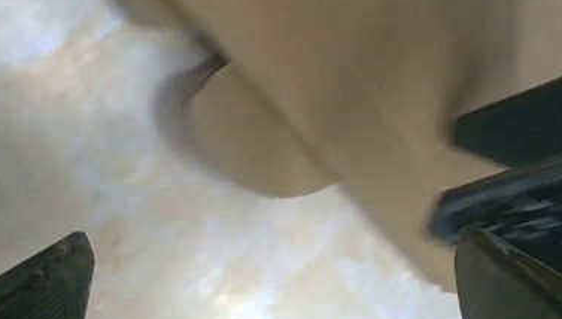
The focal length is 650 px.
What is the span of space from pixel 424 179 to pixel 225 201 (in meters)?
0.095

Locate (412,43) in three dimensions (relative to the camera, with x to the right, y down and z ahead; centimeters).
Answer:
(4.8, -4.2, 23.7)

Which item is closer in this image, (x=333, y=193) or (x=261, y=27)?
(x=261, y=27)

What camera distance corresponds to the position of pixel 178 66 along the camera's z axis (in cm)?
17.6

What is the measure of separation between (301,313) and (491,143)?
9.5 cm

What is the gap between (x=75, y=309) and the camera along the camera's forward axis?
0.134m

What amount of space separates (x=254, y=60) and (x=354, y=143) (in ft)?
0.177

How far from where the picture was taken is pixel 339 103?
213 millimetres

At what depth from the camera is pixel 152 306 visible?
0.188m

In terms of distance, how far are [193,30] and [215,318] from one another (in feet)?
0.296

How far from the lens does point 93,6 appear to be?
6.19 inches

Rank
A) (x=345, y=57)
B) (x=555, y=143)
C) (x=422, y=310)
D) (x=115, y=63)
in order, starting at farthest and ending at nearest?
(x=422, y=310), (x=555, y=143), (x=345, y=57), (x=115, y=63)

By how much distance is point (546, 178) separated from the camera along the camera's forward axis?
0.153 metres

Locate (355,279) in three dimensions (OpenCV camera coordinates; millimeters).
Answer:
(28, 46, 247)

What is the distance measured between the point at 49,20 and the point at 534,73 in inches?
9.01

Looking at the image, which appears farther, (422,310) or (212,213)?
(422,310)

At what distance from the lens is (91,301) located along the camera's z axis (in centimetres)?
17.4

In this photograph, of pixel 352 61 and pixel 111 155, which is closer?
pixel 111 155

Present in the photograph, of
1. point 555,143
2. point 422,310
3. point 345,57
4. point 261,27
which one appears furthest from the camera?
point 422,310

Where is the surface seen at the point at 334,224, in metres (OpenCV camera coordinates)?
(0.019, 0.023, 0.232)

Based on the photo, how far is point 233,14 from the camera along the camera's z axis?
0.589 feet

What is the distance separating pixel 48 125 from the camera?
0.512 ft

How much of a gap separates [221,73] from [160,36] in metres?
0.019
